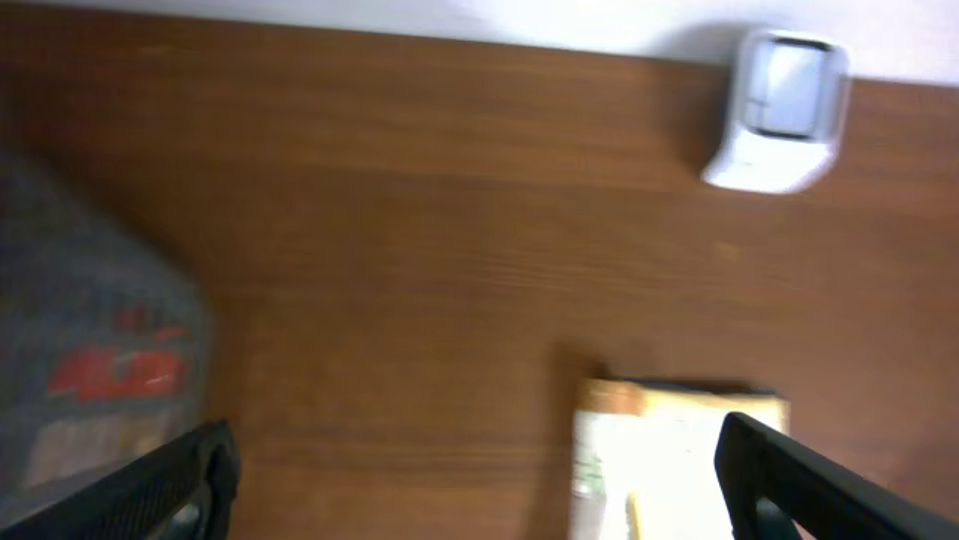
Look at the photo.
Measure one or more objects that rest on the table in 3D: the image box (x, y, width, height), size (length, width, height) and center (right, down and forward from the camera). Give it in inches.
1. white plastic device: [703, 28, 147, 166]; [4.5, 4.2, 3.6]; [10.7, -5.5, 17.7] in

